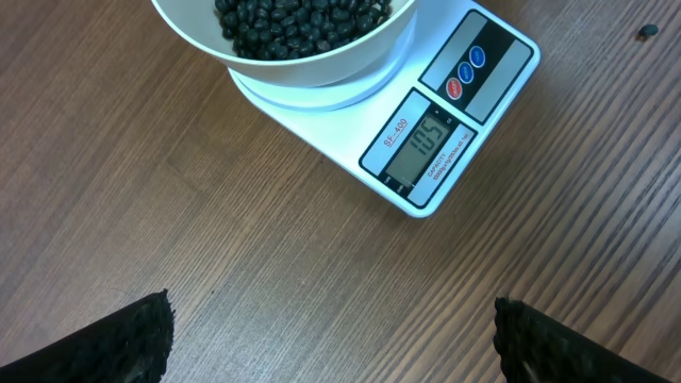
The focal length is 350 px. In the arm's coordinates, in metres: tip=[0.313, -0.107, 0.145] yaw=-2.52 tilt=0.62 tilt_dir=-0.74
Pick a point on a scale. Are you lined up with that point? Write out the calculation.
Scale: at (400, 121)
Where the gripper would land, going straight down: (371, 272)
Offset right in the image ≈ 0.022 m
Offset up in the image ≈ 0.104 m
Image right, in the arm's axes = (cos(yaw), sin(yaw)) = (cos(-2.52), sin(-2.52)) = (-0.813, -0.582)
Image up, in the arm's axes = (-sin(yaw), cos(yaw)) = (0.582, -0.813)
Move = offset right · image right + offset up · image up = 0.022 · (-0.813, -0.582) + 0.104 · (0.582, -0.813) = (0.043, -0.097) m
Goal = tip + move = (0.313, -0.107) + (0.043, -0.097) = (0.356, -0.204) m
Distance to move = √(0.043² + (-0.097)²) = 0.106 m
Lined up (within 0.02 m)? 0.106 ≥ 0.02, so no
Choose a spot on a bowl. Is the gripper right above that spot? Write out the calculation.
Bowl: at (325, 70)
Where the gripper would land, going straight down: (371, 272)
Offset right in the image ≈ -0.019 m
Offset up in the image ≈ 0.109 m
Image right, in the arm's axes = (cos(yaw), sin(yaw)) = (cos(-2.52), sin(-2.52)) = (-0.813, -0.582)
Image up, in the arm's axes = (-sin(yaw), cos(yaw)) = (0.582, -0.813)
Move = offset right · image right + offset up · image up = -0.019 · (-0.813, -0.582) + 0.109 · (0.582, -0.813) = (0.079, -0.078) m
Goal = tip + move = (0.313, -0.107) + (0.079, -0.078) = (0.392, -0.185) m
Distance to move = √(0.079² + (-0.078)²) = 0.111 m
Lined up (within 0.02 m)? 0.111 ≥ 0.02, so no
